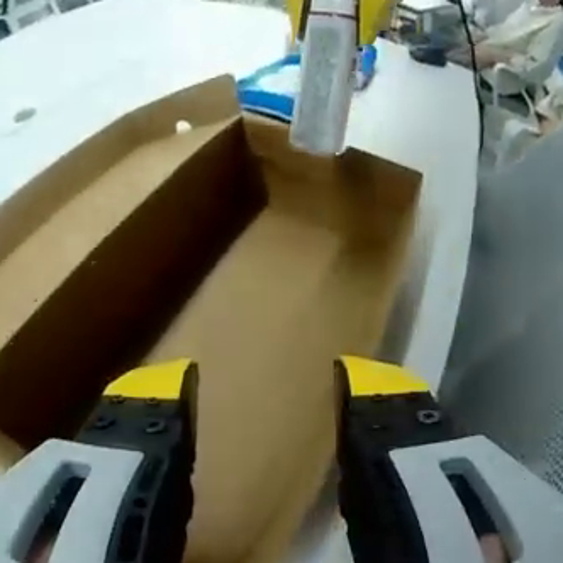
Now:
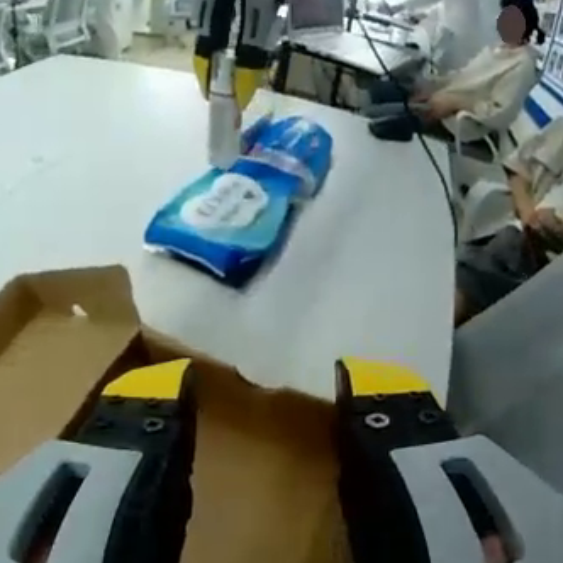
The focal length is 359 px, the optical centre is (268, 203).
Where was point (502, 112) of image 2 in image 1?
[537, 67]
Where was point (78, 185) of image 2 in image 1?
[162, 75]
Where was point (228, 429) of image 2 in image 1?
[295, 222]
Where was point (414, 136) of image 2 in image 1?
[451, 64]
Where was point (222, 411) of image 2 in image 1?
[294, 199]
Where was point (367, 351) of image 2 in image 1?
hidden
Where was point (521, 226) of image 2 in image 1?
hidden
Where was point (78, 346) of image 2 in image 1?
[186, 138]
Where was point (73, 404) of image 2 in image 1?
[189, 154]
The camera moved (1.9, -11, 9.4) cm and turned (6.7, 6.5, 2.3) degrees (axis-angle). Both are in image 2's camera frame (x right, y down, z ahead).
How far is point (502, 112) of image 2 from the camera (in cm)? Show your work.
Same point in image 1: (537, 67)
Lens distortion: too large to triangulate
Depth by eye: about 132.5 cm
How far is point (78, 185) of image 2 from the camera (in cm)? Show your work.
Same point in image 1: (162, 75)
Lens distortion: too large to triangulate
Depth by eye: about 43.6 cm
